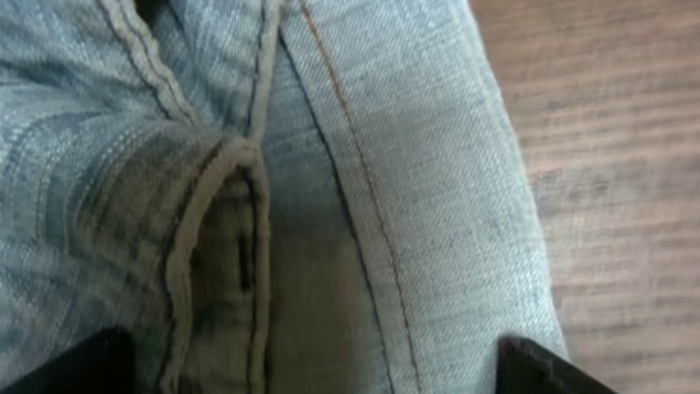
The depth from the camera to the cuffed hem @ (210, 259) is 4 inches.
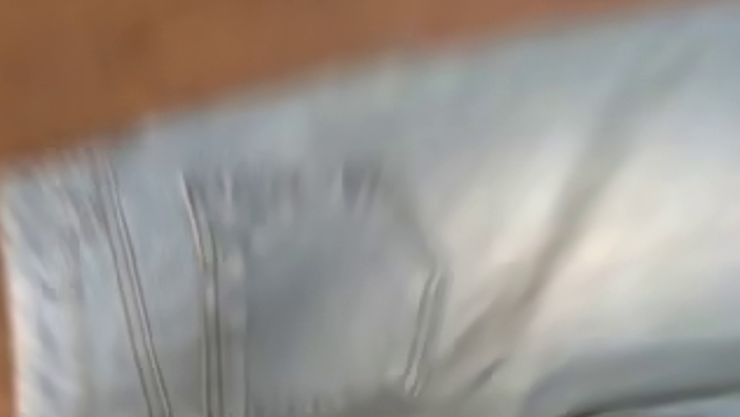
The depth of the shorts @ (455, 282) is 16 inches.
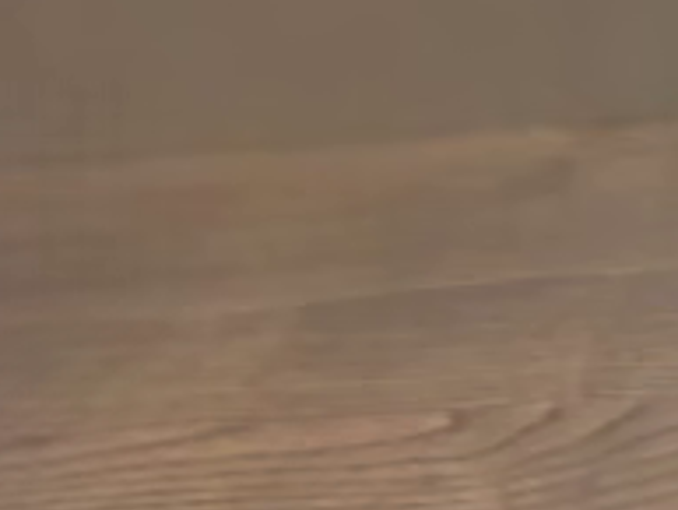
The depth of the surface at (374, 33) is 24 inches.
